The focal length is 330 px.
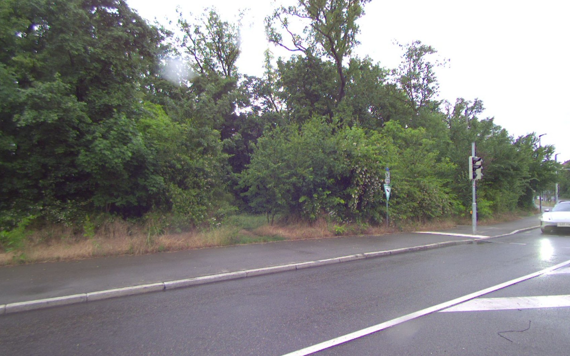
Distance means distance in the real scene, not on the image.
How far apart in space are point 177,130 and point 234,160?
17.4 m

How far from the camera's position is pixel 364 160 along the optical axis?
13.2m

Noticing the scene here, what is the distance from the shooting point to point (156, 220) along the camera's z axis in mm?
11266

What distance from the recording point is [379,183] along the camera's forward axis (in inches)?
616

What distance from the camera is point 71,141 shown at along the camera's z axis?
978 centimetres

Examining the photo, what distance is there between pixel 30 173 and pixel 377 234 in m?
11.6

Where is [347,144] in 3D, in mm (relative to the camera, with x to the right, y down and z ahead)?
(2611, -1339, 14103)

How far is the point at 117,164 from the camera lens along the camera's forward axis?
32.3 feet

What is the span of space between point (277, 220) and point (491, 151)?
16.9m

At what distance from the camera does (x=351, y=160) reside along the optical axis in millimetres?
13585

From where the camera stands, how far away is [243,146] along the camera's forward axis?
30.6m

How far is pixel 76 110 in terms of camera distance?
971cm

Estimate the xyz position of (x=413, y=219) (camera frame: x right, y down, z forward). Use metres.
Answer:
(6.46, 2.01, 16.83)

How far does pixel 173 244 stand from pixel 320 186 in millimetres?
6541

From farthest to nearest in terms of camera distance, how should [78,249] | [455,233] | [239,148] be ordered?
1. [239,148]
2. [455,233]
3. [78,249]

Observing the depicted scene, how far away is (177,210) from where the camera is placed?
11.6m

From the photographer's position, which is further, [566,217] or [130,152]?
[566,217]

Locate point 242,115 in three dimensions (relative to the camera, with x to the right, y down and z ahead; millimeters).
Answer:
(-3439, -4816, 26916)

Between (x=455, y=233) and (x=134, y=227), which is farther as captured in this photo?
(x=455, y=233)

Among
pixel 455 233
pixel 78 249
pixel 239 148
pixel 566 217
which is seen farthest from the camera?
pixel 239 148

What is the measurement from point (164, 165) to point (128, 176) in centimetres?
128

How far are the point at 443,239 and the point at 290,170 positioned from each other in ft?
19.8

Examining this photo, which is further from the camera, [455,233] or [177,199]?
[455,233]
